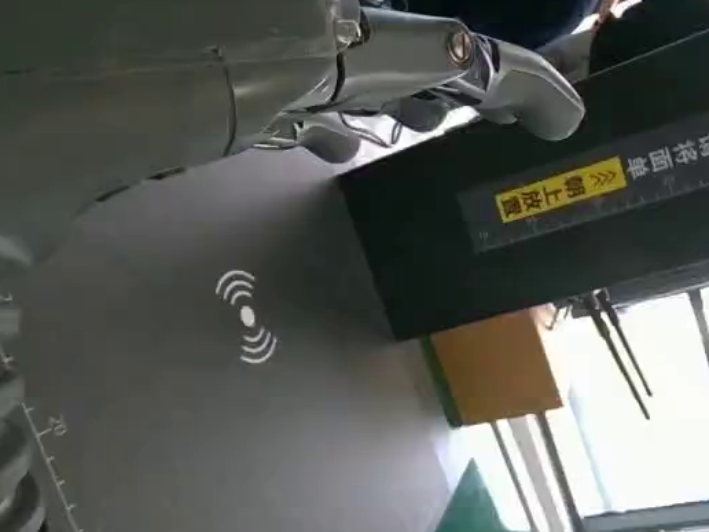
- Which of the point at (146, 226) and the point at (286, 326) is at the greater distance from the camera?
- The point at (286, 326)
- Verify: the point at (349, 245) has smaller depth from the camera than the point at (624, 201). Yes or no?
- No
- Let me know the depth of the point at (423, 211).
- About 433mm
